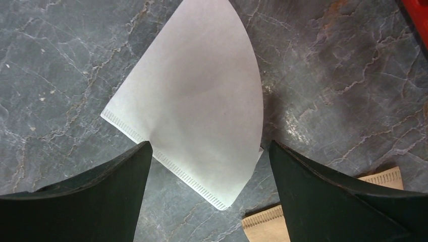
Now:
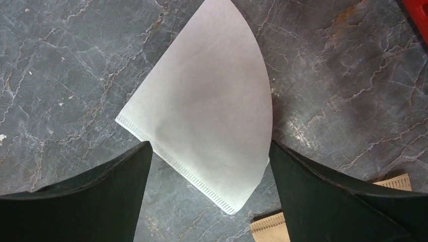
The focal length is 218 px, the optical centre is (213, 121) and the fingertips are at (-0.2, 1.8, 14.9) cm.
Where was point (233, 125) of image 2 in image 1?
[223, 119]
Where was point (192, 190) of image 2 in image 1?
[182, 187]
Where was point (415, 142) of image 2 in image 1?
[406, 135]
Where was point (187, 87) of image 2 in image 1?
[175, 81]
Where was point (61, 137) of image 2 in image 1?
[44, 134]
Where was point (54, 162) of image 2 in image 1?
[37, 160]
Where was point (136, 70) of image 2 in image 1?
[121, 63]
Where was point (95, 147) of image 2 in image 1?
[80, 144]
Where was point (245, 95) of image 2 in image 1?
[235, 88]
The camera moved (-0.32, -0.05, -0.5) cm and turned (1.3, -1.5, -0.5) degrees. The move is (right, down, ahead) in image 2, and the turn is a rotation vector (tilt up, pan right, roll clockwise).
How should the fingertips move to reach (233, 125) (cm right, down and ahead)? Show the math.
Match in image 1: (223, 119)
Lens distortion: small
Without the rotation = (223, 119) rotated by (-1.3, 1.5, 0.5) degrees = (229, 124)
Disparity in x = 229 - 233 = -4 px, too small to triangulate
Estimated depth ≈ 15.5 cm
Right of the camera = (x - centre x) · depth / focal length = (233 - 213) · 15.5 / 218 = 1.4 cm
Down from the camera = (y - centre y) · depth / focal length = (125 - 121) · 15.5 / 218 = 0.3 cm
Offset = (right, down, depth) - fingertips = (1.4, 0.3, 15.5) - (-0.2, 1.8, 14.9) = (1.6, -1.5, 0.6) cm
Between the fingers? maybe
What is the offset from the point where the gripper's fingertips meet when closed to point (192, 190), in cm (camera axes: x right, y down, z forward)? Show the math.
Match in image 1: (182, 187)
Lens distortion: small
Without the rotation = (182, 187) rotated by (-1.3, 1.5, 0.5) degrees = (187, 192)
Disparity in x = 187 - 192 = -5 px, too small to triangulate
Estimated depth ≈ 17.0 cm
Right of the camera = (x - centre x) · depth / focal length = (192 - 213) · 17.0 / 218 = -1.6 cm
Down from the camera = (y - centre y) · depth / focal length = (190 - 121) · 17.0 / 218 = 5.4 cm
Offset = (right, down, depth) - fingertips = (-1.6, 5.4, 17.0) - (-0.2, 1.8, 14.9) = (-1.4, 3.6, 2.1) cm
Between the fingers? no
